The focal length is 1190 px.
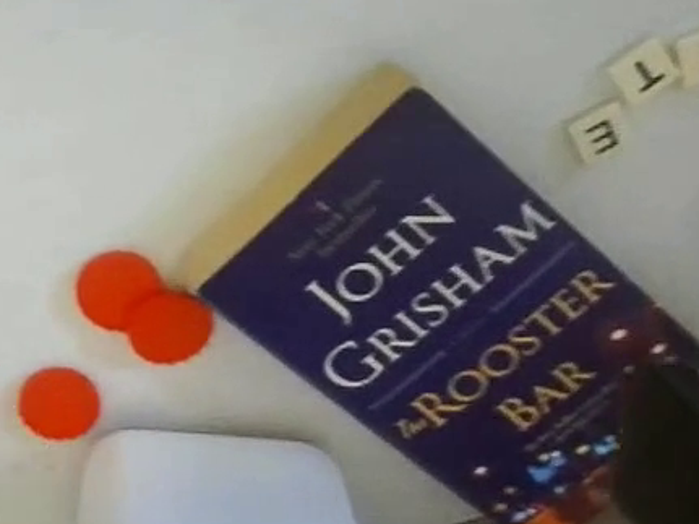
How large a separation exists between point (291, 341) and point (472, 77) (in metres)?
0.110

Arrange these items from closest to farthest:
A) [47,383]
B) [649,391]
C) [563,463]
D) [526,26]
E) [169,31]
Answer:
[649,391] → [169,31] → [526,26] → [47,383] → [563,463]

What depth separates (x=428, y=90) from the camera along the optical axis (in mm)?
424

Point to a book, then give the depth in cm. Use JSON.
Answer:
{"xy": [419, 300], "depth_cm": 43.1}

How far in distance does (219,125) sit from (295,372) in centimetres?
10.8

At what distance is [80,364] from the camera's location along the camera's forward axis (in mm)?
449

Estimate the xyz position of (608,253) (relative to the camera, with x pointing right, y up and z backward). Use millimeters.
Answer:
(93, 3, -474)

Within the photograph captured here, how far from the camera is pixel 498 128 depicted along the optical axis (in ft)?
1.432

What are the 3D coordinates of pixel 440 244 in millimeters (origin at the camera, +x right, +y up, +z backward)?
(29, 6, -421)

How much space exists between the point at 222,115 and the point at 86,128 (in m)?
0.047

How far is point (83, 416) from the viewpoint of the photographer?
457 mm

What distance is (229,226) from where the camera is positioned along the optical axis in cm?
42.3

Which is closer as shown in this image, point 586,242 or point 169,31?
point 169,31

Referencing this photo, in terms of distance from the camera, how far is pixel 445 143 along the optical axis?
40.3cm

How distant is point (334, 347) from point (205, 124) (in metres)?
0.093

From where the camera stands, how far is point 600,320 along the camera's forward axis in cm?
45.2

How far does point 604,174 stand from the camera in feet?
1.492

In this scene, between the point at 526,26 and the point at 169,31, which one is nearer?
the point at 169,31
